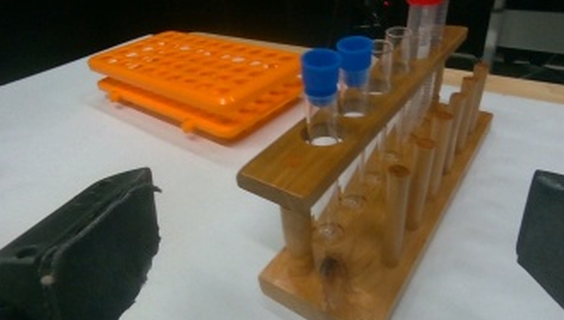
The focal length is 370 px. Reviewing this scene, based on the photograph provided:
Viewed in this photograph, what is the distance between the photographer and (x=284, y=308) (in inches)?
7.76

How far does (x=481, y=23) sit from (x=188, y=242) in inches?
81.53

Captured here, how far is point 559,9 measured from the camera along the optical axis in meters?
1.531

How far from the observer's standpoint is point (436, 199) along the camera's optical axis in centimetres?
23.2

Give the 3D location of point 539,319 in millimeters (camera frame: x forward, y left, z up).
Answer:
(174, -126, -78)

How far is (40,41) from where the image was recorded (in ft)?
3.268

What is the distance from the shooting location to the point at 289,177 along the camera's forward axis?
0.151m

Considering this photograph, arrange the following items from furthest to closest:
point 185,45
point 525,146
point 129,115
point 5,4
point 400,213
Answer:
point 5,4, point 185,45, point 129,115, point 525,146, point 400,213

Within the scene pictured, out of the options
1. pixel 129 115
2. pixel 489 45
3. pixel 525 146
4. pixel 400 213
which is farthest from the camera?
pixel 489 45

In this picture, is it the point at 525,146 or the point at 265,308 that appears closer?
the point at 265,308

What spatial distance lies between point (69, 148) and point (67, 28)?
87.3 cm

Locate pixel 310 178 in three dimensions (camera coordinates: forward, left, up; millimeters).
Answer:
(149, -12, -8)

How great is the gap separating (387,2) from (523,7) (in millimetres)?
725

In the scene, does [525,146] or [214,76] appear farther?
[214,76]

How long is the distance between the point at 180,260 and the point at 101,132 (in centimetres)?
21.8

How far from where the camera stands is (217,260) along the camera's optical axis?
0.230m

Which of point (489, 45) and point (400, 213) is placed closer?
point (400, 213)

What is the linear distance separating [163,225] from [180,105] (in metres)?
0.144

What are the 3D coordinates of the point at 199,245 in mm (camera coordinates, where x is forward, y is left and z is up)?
(243, 53, -55)

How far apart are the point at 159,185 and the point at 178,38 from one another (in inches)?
10.16

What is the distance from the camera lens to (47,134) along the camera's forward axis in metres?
0.400

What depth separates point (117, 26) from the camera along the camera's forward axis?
3.996 feet

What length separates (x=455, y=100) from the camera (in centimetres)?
22.0
